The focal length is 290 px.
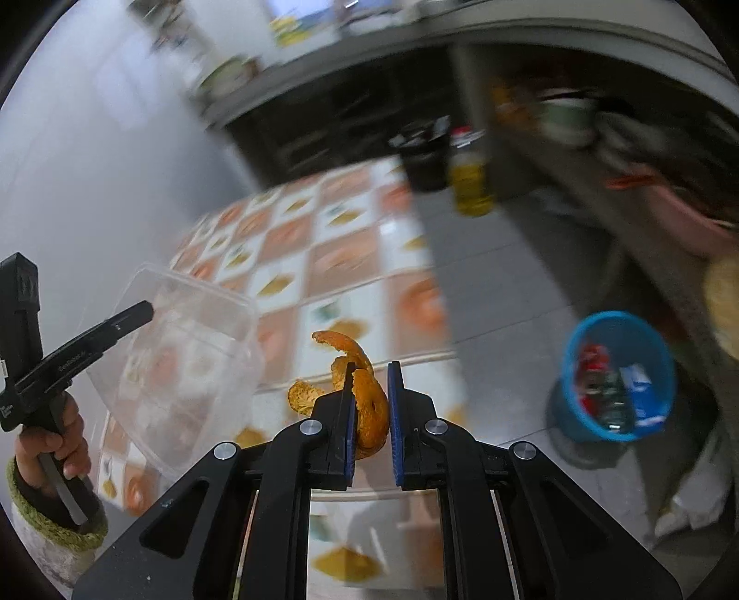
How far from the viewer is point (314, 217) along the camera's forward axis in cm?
42.8

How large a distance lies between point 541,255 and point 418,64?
39.78 inches

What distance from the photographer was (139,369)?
0.345 metres

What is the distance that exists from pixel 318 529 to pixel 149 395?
328 millimetres

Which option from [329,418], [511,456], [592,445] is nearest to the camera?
[511,456]

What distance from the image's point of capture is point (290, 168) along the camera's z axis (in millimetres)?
1458

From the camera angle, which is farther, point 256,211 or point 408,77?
point 408,77

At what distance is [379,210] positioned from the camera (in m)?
0.378

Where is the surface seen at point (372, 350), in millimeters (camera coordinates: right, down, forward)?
(-5, 39, 240)

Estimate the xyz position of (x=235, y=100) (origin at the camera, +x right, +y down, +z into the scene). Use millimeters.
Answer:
(-554, -791, 797)

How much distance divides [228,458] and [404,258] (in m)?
0.266

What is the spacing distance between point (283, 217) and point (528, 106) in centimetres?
76.9

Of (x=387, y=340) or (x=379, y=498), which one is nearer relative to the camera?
(x=379, y=498)

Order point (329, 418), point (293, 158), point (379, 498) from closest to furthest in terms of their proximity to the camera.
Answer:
1. point (329, 418)
2. point (379, 498)
3. point (293, 158)

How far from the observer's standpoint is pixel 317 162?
145.5 cm

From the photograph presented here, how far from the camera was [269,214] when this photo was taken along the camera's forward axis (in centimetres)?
49.6

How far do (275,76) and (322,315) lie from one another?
1032 millimetres

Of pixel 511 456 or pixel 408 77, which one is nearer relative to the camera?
pixel 511 456

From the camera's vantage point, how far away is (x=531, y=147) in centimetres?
61.6

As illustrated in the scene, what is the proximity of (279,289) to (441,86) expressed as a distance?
4.318 feet

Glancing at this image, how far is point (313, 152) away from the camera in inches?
55.30

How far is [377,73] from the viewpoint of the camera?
0.987m

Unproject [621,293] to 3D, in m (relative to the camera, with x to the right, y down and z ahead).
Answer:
(0.704, -0.031, 0.604)
